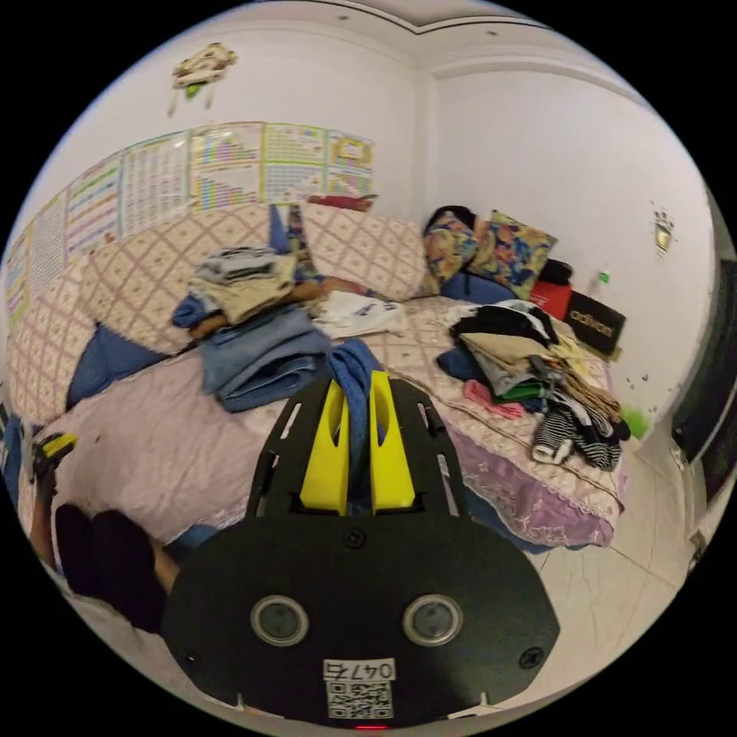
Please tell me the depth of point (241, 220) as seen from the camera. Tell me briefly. 0.80 m from the camera.
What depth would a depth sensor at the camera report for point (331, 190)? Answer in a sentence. That's 1.25 m.
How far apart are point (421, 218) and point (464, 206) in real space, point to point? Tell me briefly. Somewhere around 0.44 m.
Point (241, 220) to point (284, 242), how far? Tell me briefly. Close to 0.27 m.
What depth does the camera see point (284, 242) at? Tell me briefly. Around 0.99 m.
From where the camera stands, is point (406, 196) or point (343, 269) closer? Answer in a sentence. Point (343, 269) is the nearer one.
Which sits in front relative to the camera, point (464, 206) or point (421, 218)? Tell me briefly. Point (464, 206).
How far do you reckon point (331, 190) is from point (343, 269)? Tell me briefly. About 0.80 m apart.
